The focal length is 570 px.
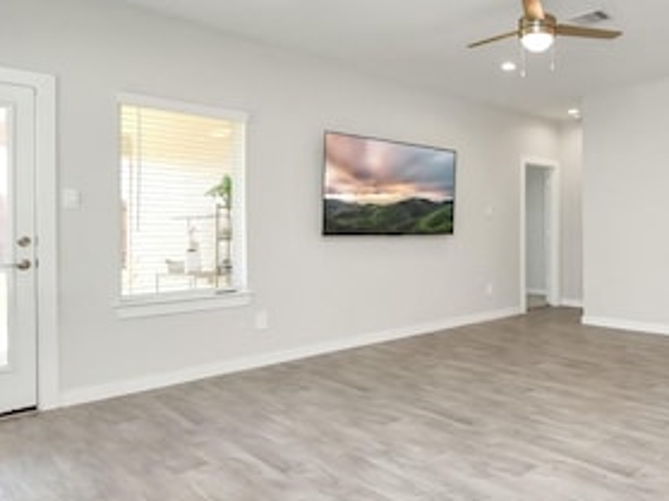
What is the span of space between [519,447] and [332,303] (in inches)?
114

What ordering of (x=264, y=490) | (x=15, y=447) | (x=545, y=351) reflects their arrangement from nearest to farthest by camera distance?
(x=264, y=490)
(x=15, y=447)
(x=545, y=351)

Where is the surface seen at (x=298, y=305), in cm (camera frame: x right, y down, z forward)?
(-23, 48, 545)

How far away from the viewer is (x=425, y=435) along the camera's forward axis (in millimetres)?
3286

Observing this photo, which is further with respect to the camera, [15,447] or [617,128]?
[617,128]

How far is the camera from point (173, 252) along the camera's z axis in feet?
16.5

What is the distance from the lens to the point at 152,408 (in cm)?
424

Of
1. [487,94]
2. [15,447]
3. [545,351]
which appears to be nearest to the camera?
[15,447]

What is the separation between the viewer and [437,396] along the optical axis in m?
3.99

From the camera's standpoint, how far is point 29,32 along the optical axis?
4234mm

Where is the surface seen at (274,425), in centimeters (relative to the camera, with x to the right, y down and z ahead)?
(-28, 104, 369)

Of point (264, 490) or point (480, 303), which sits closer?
point (264, 490)

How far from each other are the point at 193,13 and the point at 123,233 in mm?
1682

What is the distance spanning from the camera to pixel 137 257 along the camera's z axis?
15.9 ft

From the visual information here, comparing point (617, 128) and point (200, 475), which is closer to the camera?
point (200, 475)

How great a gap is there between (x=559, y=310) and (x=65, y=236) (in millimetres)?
5716

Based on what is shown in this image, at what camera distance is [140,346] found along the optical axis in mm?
4693

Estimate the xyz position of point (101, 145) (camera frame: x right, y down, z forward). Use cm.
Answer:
(-148, -75, 450)

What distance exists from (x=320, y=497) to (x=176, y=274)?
278 centimetres

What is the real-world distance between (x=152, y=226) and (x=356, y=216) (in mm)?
1745

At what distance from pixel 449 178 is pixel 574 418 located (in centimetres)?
356

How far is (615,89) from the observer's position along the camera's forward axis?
5.76 m

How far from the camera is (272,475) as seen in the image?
2.97 m
